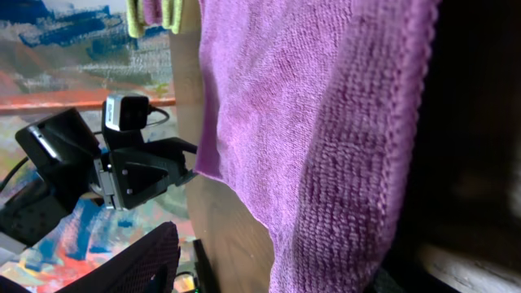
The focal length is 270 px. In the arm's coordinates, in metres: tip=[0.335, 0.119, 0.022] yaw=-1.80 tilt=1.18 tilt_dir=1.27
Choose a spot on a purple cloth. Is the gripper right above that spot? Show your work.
Purple cloth: pixel (313, 64)
Where the gripper would land: (341, 218)
Gap right in the picture ≈ -0.026 m
Gap up in the picture ≈ 0.060 m
Picture right, in the arm's axes = (cos(yaw), sin(yaw)) = (cos(-1.80), sin(-1.80)) = (-0.227, -0.974)
Picture up, in the arm's axes = (-sin(yaw), cos(yaw)) = (0.974, -0.227)
Move = gap right × picture right + gap up × picture up = -0.026 × (-0.227, -0.974) + 0.060 × (0.974, -0.227) = (0.064, 0.012) m
New position = tip + move = (0.335, 0.119) + (0.064, 0.012) = (0.399, 0.131) m
Length of the move = √(0.064² + 0.012²) = 0.065 m
Lined up (within 0.02 m)? 0.065 ≥ 0.02, so no
